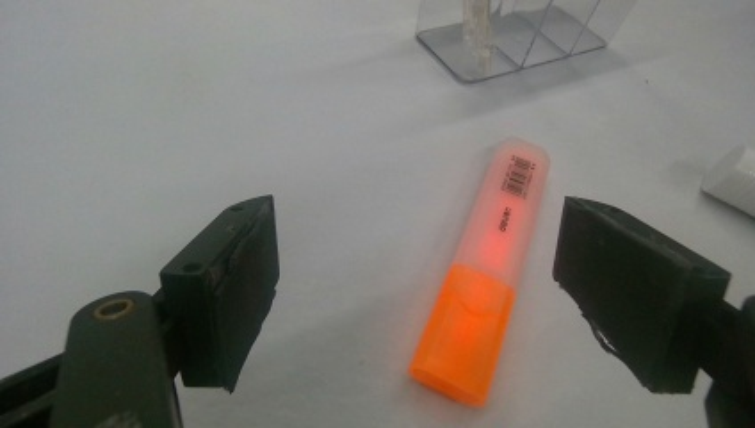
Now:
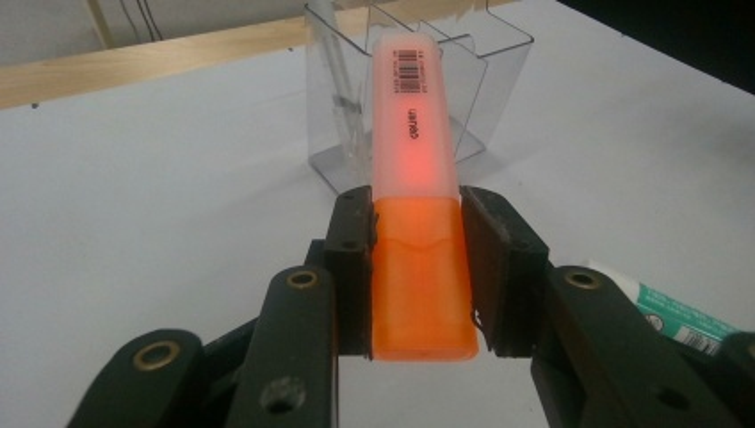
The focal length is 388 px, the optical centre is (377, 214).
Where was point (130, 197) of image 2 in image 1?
[239, 49]
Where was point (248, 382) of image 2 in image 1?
on the gripper
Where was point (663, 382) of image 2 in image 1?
on the gripper
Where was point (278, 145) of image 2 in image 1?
[383, 21]
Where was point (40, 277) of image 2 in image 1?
[159, 104]
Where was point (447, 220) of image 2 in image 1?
moved
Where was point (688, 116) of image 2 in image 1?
out of view
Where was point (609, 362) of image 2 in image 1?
on the gripper
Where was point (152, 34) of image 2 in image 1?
out of view
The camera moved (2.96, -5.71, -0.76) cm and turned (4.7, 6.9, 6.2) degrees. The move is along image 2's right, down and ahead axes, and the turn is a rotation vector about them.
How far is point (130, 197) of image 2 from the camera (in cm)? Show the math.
Match in image 1: (239, 49)
Lens distortion: small
With the camera's turn undone = (239, 49) rotated by (-4.7, -6.9, -6.2) degrees = (173, 96)
Shift in y = 96 - 197 = -101 px
Pixels from centre = 96 - 214 = -118 px
Depth = (focal length * move down - pixels from centre * move ahead) / shift = (388 * (-5.71) - (-118) * (-0.76)) / (-101) = (-2215.48 - 89.68) / (-101) = -2305.16 / (-101) = 22.8 cm
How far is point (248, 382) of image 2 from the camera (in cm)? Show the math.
Match in image 1: it moves with the camera, so can't triangulate
Depth by eye: about 5.0 cm
